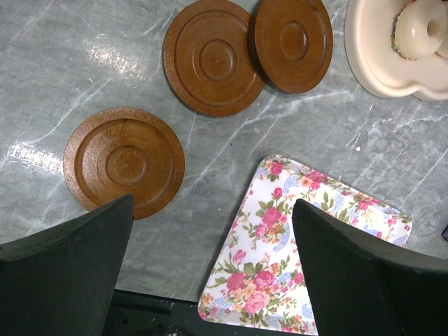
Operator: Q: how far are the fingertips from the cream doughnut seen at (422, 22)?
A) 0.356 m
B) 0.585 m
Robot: A
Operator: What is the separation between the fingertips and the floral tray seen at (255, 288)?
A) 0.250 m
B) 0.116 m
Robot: A
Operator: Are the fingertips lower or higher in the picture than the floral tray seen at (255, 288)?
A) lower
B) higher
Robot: B
